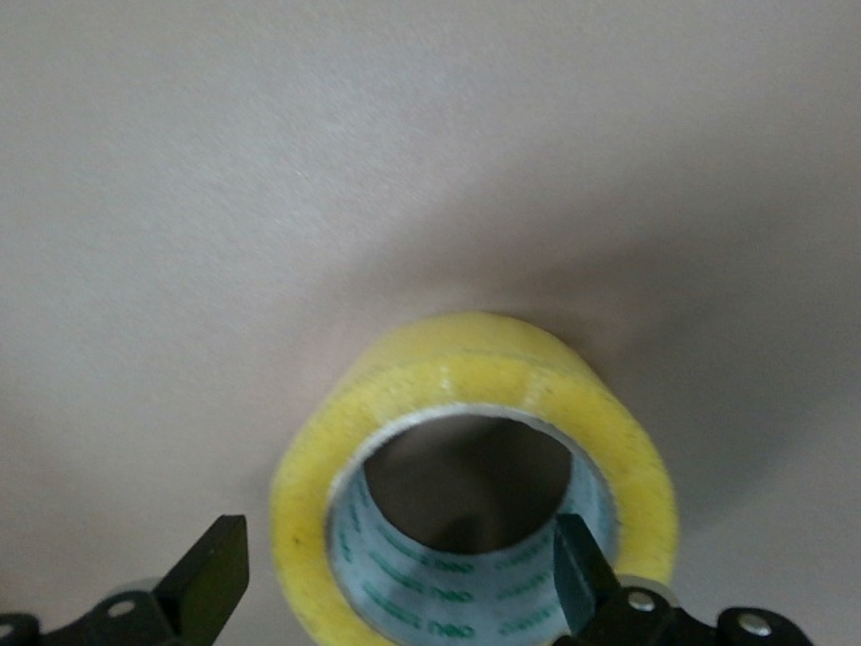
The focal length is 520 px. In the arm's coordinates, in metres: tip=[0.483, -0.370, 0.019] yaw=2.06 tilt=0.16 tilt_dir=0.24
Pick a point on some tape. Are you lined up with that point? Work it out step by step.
Tape: pixel (363, 584)
Spot straight below the gripper: (407, 490)
Gap right in the image: about -0.009 m
Gap up in the image: about -0.006 m
Image right, in the arm's axes = (cos(yaw), sin(yaw)) = (cos(2.06), sin(2.06)) = (-0.470, 0.883)
Image up, in the arm's axes = (-sin(yaw), cos(yaw)) = (-0.883, -0.470)
Move = gap right * image right + gap up * image up = -0.009 * (-0.470, 0.883) + (-0.006) * (-0.883, -0.470) = (0.010, -0.005) m
Target = tip + move = (0.483, -0.370) + (0.010, -0.005) = (0.493, -0.375) m
Length of the move = sqrt(0.010^2 + (-0.005)^2) = 0.011 m
Lined up (within 0.02 m)? 0.011 < 0.02, so yes
